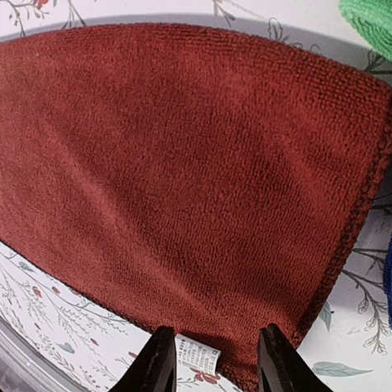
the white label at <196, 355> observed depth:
118mm
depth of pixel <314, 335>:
108mm
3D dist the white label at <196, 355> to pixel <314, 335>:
56mm
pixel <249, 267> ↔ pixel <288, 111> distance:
60mm
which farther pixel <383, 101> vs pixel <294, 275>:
pixel <294, 275>
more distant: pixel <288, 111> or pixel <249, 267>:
pixel <249, 267>
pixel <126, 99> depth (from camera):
100mm
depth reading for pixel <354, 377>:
106mm
